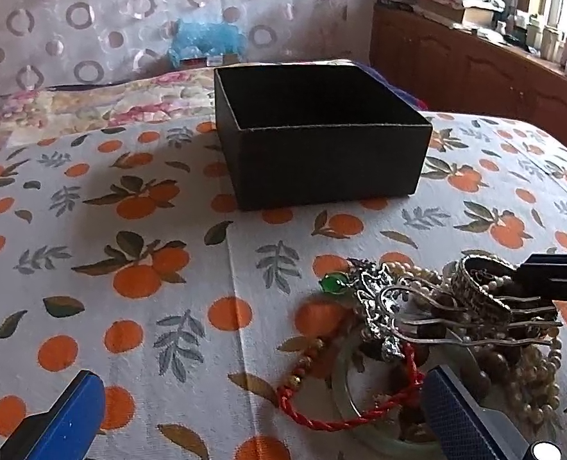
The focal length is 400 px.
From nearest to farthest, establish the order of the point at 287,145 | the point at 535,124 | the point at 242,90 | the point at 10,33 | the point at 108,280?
the point at 108,280 → the point at 287,145 → the point at 242,90 → the point at 535,124 → the point at 10,33

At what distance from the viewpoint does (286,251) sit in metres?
0.222

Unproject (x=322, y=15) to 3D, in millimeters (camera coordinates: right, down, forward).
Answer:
(230, -1199, 1964)

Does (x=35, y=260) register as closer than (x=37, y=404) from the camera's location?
No

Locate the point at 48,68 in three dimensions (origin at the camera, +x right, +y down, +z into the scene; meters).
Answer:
(-1.211, -0.875, 1.680)

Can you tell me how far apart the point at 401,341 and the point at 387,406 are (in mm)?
28

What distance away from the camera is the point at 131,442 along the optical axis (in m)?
0.131

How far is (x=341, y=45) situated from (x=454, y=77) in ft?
2.515

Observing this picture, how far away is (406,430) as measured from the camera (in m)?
0.143

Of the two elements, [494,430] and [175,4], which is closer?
[494,430]

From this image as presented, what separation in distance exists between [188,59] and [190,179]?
179.1 cm

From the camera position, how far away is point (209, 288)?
0.197 m

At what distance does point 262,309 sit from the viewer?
189 millimetres

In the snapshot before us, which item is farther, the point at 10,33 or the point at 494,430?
the point at 10,33

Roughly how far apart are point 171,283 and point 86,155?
175mm

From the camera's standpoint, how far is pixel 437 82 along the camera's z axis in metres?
1.737

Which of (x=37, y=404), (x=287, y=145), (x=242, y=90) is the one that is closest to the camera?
(x=37, y=404)

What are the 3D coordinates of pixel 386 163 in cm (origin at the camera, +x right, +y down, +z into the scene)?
(6.7, -4.4, 24.7)

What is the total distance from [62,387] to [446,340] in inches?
6.93

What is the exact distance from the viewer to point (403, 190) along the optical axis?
267mm

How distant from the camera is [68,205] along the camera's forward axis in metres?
0.246

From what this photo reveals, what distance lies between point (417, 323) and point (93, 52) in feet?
6.939

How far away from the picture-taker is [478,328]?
0.547 feet
